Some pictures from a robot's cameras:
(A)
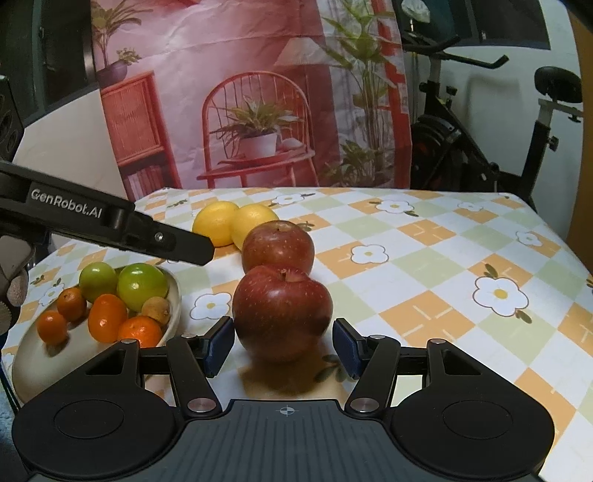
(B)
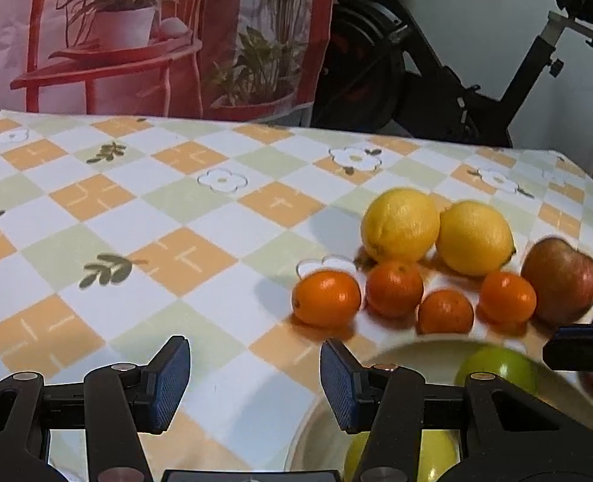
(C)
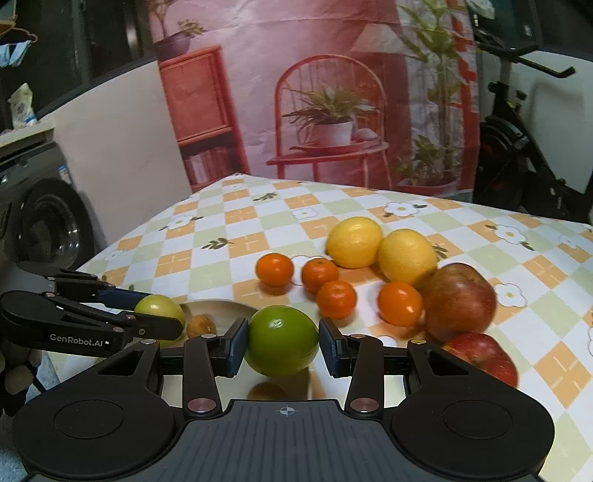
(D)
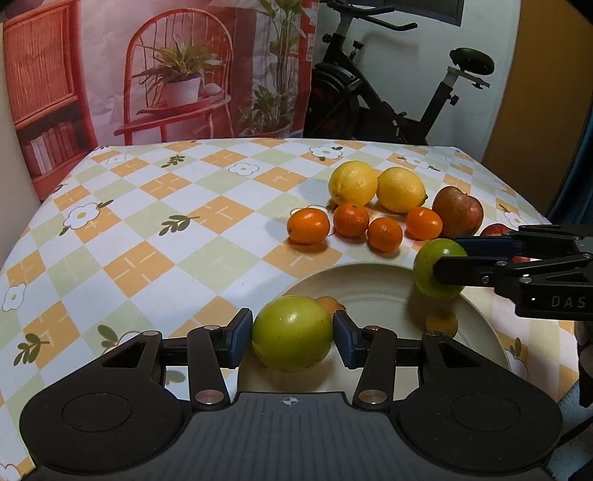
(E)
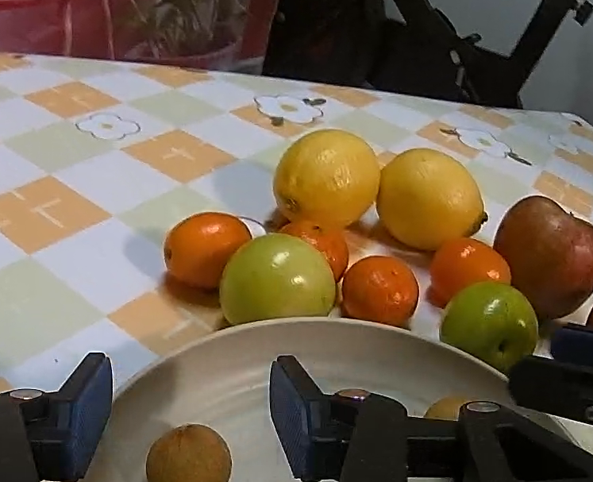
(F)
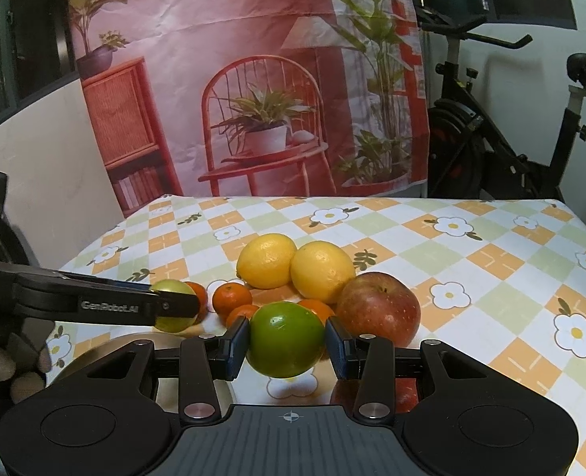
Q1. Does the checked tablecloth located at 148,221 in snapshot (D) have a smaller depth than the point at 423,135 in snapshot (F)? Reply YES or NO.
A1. YES

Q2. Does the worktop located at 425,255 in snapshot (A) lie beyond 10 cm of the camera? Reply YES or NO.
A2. YES

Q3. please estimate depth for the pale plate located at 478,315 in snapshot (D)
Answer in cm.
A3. 18.9 cm

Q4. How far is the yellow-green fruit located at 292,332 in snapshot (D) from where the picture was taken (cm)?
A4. 13.2 cm

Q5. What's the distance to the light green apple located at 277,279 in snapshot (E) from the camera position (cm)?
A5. 23.7 cm

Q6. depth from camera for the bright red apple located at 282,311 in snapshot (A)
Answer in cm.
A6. 12.3 cm

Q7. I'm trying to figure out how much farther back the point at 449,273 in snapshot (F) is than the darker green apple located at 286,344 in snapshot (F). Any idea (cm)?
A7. 15.0 cm

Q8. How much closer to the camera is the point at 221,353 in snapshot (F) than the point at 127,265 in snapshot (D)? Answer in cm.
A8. 14.0 cm

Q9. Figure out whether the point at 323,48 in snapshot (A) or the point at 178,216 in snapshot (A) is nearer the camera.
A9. The point at 178,216 in snapshot (A)

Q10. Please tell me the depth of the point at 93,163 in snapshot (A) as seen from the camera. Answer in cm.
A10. 103.1 cm

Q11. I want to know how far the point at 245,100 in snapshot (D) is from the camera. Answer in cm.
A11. 97.2 cm

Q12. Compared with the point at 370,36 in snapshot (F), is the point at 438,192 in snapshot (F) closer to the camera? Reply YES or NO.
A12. NO

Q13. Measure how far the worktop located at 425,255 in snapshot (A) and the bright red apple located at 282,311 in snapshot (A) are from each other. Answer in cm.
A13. 20.0 cm

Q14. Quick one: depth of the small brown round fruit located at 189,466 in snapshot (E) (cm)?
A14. 16.9 cm

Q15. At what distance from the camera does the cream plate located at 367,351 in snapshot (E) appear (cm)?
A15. 24.0 cm

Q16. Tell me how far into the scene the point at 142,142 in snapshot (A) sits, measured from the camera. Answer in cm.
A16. 82.1 cm

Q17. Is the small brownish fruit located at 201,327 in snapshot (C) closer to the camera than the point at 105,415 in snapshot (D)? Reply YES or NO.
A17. NO

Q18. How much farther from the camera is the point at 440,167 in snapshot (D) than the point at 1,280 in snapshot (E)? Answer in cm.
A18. 22.6 cm

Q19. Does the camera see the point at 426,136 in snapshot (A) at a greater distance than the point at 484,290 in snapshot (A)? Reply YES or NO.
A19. YES

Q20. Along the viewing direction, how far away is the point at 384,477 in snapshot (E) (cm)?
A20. 7.7 cm

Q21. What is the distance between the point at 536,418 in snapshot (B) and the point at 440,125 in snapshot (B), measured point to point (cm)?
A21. 135.2 cm

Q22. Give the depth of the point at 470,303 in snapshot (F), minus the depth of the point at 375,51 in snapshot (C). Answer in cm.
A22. -49.5 cm

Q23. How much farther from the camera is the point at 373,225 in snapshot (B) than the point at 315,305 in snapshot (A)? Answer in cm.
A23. 17.8 cm

